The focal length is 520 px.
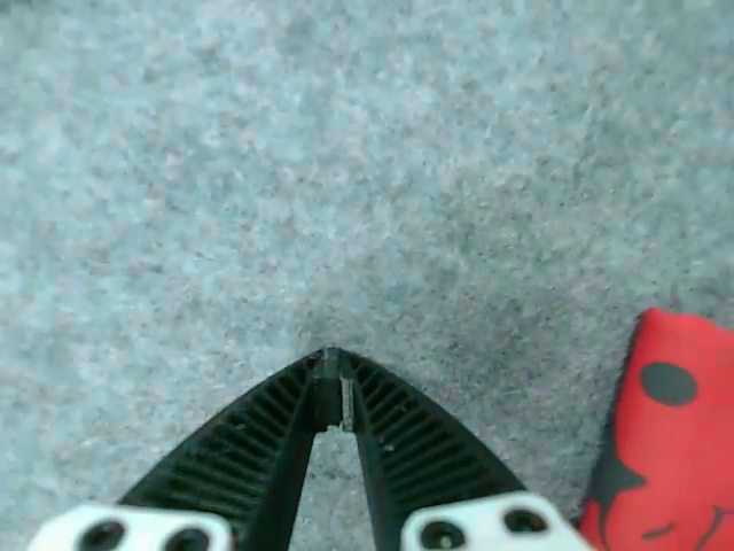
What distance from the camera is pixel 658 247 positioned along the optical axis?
0.130m

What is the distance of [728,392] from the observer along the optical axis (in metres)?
0.118

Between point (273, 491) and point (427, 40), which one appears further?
point (427, 40)

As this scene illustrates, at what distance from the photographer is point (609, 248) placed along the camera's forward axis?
0.424ft

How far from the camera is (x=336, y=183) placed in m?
0.122

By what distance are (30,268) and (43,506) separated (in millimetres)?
70

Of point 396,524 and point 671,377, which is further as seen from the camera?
point 671,377

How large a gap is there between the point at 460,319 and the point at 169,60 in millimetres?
91

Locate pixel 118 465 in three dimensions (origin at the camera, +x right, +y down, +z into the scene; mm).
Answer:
(-64, 53, 143)

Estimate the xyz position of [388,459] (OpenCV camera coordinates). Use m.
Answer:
(0.006, 0.032, 0.089)

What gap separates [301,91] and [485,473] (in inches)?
3.38

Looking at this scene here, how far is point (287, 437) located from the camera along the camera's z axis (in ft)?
0.318

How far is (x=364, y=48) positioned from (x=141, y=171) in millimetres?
57

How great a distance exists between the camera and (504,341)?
135 millimetres

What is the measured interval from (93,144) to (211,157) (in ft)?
0.087

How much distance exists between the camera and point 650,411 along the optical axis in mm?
126

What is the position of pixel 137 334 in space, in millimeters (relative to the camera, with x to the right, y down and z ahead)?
(-55, 16, 132)

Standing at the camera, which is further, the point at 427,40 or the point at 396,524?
the point at 427,40

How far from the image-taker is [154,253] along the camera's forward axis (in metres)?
0.126

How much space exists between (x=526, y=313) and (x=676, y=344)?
0.111 feet

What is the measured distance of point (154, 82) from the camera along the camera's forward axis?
0.115m
